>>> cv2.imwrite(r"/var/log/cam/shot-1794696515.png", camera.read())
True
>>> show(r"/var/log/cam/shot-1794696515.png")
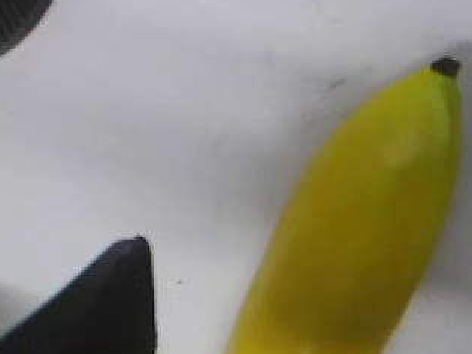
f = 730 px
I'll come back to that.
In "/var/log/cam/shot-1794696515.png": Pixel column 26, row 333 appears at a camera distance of 93 mm.
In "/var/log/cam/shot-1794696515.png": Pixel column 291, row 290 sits 172 mm from the camera.
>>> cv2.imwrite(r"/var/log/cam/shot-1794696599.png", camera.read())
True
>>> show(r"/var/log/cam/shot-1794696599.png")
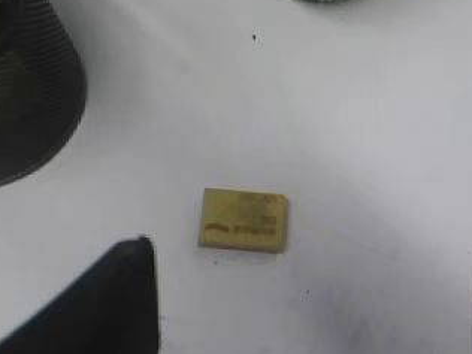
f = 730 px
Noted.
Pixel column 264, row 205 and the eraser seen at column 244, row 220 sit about 10 mm from each other.
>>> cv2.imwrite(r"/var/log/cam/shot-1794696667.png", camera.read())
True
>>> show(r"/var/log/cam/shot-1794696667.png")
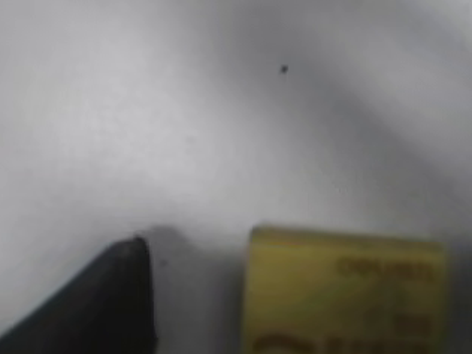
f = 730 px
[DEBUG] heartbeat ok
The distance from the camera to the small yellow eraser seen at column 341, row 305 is 119 mm.
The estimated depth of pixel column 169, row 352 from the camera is 133 mm.
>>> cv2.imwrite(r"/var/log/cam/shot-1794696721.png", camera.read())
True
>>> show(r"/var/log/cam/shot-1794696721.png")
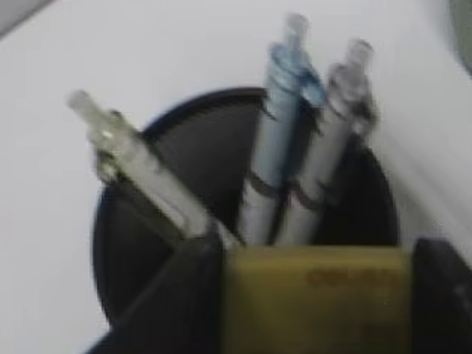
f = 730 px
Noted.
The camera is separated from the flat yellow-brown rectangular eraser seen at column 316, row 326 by 111 mm.
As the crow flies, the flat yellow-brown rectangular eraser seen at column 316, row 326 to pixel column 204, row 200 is 122 mm.
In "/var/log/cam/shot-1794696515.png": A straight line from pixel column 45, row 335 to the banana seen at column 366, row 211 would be 86 mm long.
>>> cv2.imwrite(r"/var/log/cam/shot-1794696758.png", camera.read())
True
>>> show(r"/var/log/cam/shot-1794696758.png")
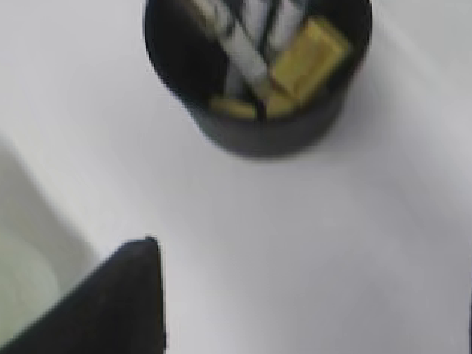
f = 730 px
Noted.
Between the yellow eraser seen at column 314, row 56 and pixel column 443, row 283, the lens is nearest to the yellow eraser seen at column 314, row 56.
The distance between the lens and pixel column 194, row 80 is 308 mm.
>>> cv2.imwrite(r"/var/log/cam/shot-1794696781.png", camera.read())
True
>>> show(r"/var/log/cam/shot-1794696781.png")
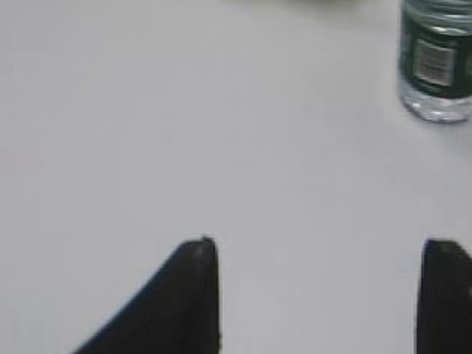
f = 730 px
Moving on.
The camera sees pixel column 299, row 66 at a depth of 485 mm.
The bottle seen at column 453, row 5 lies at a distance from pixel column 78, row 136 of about 242 mm.
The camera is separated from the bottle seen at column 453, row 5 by 369 mm.
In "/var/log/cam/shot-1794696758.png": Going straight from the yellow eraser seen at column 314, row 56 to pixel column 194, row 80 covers 53 mm.
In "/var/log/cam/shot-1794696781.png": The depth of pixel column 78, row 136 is 470 mm.
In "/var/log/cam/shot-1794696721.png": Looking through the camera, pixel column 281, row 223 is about 233 mm away.
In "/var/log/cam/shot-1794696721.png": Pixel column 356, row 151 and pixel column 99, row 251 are 75 mm apart.
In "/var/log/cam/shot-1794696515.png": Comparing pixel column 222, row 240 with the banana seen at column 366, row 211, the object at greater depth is pixel column 222, row 240.
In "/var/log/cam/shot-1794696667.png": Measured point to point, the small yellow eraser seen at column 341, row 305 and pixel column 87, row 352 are 42 mm apart.
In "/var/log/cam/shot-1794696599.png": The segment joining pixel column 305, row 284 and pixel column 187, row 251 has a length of 48 mm.
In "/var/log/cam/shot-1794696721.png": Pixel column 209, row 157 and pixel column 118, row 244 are 37 mm apart.
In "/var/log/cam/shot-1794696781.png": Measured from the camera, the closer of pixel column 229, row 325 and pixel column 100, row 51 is pixel column 229, row 325.
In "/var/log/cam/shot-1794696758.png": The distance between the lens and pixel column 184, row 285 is 353 mm.
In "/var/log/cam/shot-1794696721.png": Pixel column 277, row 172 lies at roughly 220 mm from the camera.
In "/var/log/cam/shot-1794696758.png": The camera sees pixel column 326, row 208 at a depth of 352 mm.
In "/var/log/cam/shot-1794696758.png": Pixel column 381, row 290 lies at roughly 346 mm from the camera.
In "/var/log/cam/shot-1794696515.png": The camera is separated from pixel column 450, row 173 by 160 mm.
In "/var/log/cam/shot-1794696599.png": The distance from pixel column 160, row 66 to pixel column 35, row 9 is 87 mm.
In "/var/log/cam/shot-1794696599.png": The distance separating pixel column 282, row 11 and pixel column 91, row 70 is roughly 87 mm.
